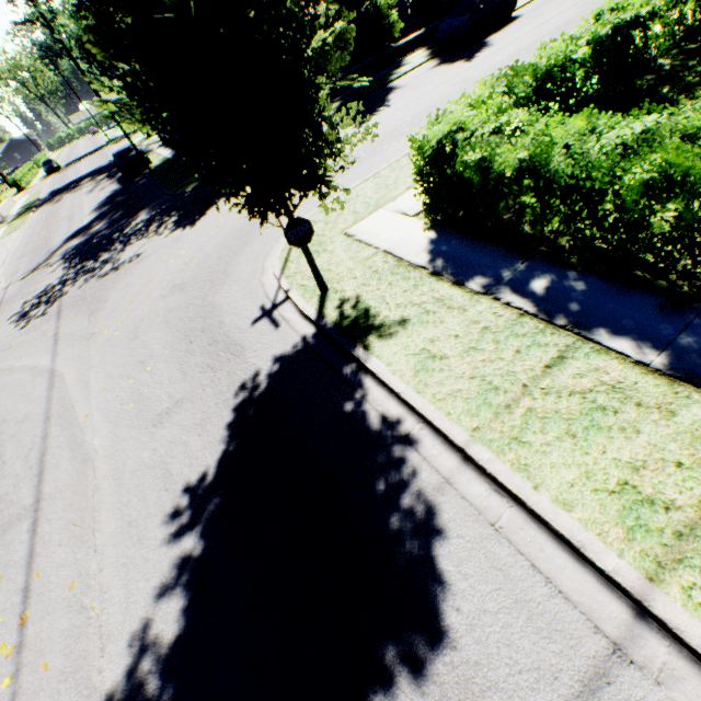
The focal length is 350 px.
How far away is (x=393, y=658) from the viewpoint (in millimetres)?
2996

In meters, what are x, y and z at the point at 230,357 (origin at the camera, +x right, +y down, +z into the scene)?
(-2.29, 0.14, 6.68)

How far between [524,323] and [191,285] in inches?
323

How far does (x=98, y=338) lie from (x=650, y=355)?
1114 cm

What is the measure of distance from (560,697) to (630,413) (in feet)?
8.31

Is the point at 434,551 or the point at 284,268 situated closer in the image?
the point at 434,551

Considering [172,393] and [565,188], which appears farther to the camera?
[172,393]

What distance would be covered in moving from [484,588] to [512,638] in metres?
0.37

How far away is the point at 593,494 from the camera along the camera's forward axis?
3229mm

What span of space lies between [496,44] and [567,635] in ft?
72.4

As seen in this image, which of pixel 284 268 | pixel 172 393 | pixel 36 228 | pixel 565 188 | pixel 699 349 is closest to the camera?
pixel 699 349

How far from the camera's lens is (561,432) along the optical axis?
369 cm

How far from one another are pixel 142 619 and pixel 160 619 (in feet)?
0.79

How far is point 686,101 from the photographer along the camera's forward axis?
748cm

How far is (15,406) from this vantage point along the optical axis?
8047mm

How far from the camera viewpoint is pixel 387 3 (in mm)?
19547

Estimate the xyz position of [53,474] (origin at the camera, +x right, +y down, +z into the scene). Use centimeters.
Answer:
(-513, 214, 605)

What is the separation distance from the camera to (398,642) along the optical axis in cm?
306

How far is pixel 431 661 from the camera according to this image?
9.55ft

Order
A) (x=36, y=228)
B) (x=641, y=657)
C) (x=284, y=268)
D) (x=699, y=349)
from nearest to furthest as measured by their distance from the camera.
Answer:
(x=641, y=657)
(x=699, y=349)
(x=284, y=268)
(x=36, y=228)

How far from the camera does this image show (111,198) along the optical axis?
2216 centimetres

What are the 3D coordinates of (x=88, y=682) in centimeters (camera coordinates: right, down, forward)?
(-272, 345, 363)

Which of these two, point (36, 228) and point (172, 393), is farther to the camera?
point (36, 228)
